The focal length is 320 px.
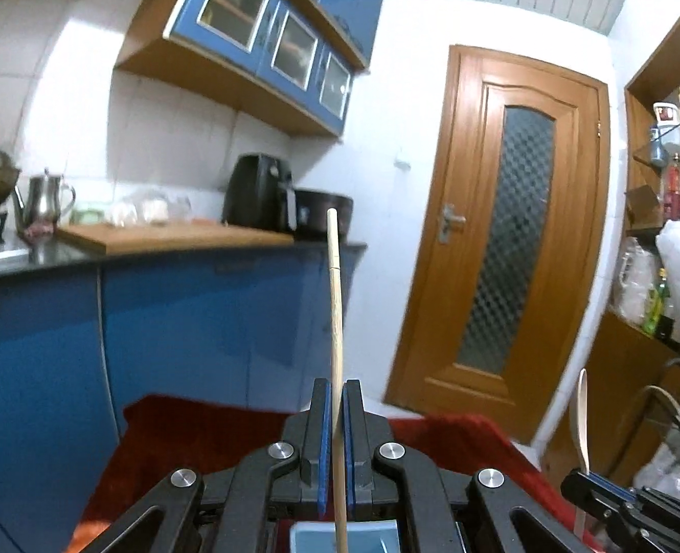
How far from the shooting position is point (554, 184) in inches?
45.37

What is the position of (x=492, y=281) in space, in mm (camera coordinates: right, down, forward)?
(691, 12, 1318)

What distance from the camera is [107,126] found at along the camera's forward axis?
712 millimetres

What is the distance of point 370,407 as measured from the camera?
1536 millimetres

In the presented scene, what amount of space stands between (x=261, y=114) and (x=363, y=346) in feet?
4.058

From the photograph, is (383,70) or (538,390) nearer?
(538,390)

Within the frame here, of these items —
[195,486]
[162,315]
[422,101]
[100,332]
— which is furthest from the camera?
[422,101]

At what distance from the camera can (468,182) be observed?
51.54 inches

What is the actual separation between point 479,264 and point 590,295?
0.584 metres

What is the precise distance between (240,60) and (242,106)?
392 mm

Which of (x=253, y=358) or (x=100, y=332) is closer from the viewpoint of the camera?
(x=100, y=332)

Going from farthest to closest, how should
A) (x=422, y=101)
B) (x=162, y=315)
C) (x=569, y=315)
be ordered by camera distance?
(x=422, y=101)
(x=569, y=315)
(x=162, y=315)

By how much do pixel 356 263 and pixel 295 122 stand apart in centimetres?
75.3

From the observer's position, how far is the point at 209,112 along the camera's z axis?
108.3 centimetres

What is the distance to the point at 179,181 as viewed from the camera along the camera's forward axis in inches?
41.56

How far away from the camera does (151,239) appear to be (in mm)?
506

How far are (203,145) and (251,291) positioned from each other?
70.4cm

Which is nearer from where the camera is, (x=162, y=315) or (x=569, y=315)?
(x=162, y=315)

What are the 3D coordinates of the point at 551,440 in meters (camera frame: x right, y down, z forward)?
(1.015, 0.752, 1.102)

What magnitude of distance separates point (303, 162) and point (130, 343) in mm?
1356

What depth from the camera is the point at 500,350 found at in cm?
132.8

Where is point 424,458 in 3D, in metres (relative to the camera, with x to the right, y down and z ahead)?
(0.023, 0.048, 0.071)

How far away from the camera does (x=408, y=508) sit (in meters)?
0.055
